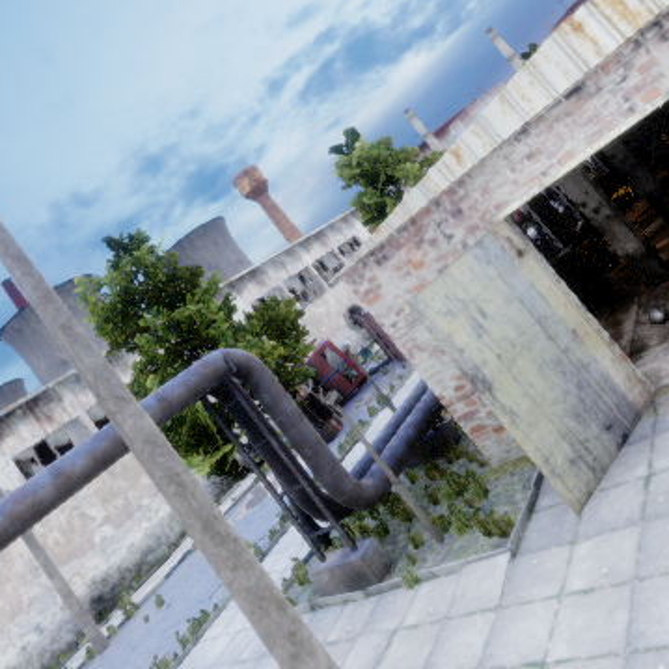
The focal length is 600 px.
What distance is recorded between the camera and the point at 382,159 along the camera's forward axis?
24829 mm

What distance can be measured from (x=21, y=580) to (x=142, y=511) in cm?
598

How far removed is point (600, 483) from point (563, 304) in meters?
2.82

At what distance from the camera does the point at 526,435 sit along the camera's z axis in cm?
935

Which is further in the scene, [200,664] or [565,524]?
[200,664]

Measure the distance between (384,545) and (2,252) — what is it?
9886 mm

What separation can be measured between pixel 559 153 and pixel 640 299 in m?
7.07

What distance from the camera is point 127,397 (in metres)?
6.81

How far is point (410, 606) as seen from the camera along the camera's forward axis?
10.6m

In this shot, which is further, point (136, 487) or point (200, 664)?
point (136, 487)

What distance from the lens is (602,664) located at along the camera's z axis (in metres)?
7.03

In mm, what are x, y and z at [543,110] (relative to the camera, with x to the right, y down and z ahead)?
(3310, -3610, 9434)

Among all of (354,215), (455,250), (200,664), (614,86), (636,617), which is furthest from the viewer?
(354,215)

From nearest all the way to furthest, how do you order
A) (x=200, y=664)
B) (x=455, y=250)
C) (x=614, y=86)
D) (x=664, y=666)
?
1. (x=664, y=666)
2. (x=614, y=86)
3. (x=455, y=250)
4. (x=200, y=664)

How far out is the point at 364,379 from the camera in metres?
34.2

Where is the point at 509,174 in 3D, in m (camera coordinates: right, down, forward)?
(2.95, -2.77, 10.14)

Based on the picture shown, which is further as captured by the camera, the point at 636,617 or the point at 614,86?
the point at 614,86

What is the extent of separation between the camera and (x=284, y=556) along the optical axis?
1732cm

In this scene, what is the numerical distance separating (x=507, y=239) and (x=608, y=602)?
17.8 feet

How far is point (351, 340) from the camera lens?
4564cm

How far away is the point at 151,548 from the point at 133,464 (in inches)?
157

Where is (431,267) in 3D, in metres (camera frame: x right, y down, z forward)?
(1.83, -1.36, 11.64)

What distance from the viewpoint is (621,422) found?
10.2m
